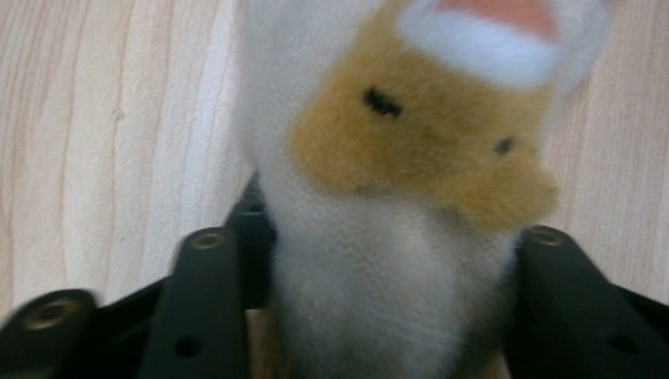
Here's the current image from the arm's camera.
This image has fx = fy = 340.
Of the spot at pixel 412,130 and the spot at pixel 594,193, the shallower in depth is the spot at pixel 412,130.
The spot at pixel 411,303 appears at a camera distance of 6.6 cm.
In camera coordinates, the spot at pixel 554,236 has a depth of 7.5 cm.
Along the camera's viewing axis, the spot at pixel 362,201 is 6.6 cm out.
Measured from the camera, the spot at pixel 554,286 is 6.0 cm away.
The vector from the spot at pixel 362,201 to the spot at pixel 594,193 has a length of 9.0 cm.
